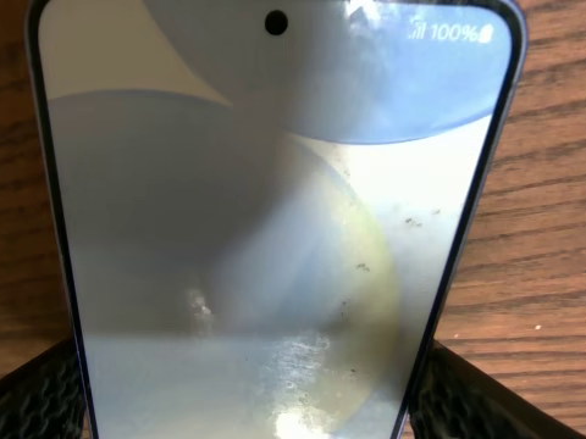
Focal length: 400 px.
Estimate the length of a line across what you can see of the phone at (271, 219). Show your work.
True span ≈ 7.3 cm
Edge pixels: (55, 219), (470, 219)
Span in the image = 470 − 55 = 415 px
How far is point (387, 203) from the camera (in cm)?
6.7
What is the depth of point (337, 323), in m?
0.077
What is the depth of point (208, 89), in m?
0.060
